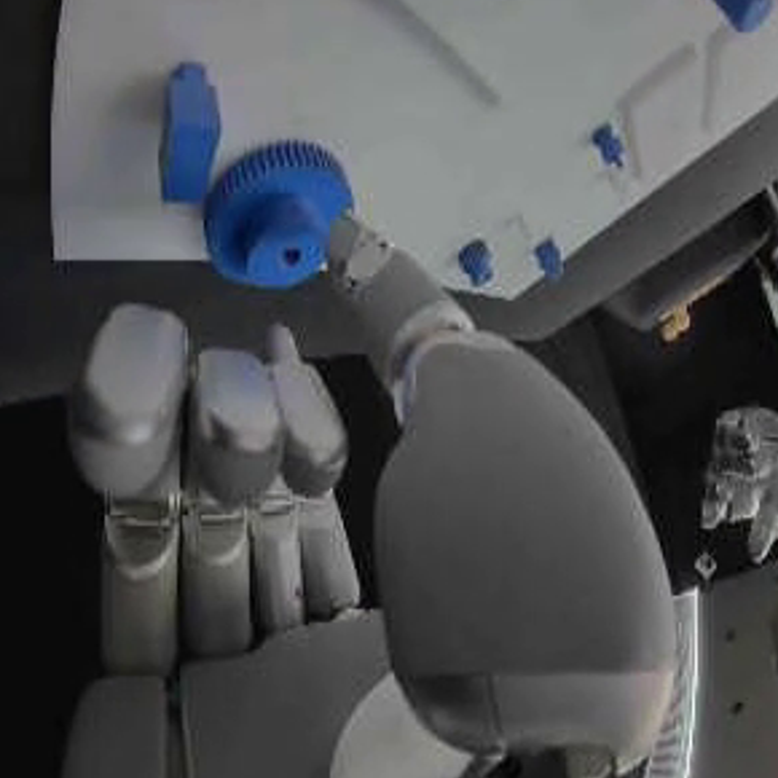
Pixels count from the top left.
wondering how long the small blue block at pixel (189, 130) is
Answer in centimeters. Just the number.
3.1

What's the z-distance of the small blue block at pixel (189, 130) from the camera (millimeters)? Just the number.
67

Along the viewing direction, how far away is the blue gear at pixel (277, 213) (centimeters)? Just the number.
11.6

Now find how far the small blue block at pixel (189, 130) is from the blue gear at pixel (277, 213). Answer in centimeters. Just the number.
5.0

